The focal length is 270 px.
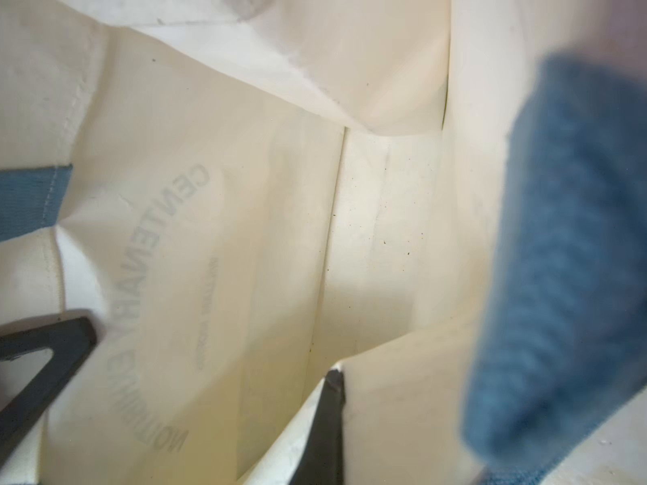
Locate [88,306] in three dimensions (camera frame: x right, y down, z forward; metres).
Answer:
(-0.123, 0.031, 0.152)

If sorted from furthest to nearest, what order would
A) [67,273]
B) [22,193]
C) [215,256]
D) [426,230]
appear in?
[426,230] > [215,256] > [67,273] > [22,193]

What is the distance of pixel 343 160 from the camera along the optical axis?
291mm

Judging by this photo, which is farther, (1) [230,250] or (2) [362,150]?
(2) [362,150]

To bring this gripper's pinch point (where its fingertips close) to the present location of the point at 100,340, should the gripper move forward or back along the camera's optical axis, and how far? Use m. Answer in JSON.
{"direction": "forward", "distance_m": 0.063}

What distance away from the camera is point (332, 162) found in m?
0.279

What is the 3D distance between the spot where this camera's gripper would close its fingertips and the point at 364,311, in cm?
20.6

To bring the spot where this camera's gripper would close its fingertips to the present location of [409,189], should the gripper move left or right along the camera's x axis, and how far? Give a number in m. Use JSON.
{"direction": "right", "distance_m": 0.082}

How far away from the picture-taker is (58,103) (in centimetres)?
11.2

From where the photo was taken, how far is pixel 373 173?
287 millimetres

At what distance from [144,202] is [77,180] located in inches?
1.28

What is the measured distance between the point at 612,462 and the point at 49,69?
1.212 ft

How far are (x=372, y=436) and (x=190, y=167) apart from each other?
17.5 centimetres

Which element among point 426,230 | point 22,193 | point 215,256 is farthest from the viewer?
point 426,230

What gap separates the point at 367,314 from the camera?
0.969 feet

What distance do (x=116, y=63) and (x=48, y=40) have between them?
2.0cm

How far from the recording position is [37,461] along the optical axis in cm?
14.6

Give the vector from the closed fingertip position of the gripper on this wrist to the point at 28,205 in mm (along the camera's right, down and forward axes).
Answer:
(-126, -64, 22)

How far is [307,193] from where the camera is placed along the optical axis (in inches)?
10.56

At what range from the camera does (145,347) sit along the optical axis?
0.178 meters

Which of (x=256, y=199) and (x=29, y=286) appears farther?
(x=256, y=199)

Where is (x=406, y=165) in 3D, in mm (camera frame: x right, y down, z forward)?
(86, -74, 274)

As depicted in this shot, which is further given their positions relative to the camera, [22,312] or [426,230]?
[426,230]

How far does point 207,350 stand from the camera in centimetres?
21.7

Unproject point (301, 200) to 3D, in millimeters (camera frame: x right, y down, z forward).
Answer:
(-20, -38, 265)

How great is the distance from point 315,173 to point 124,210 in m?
0.159

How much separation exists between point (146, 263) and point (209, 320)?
0.214 feet
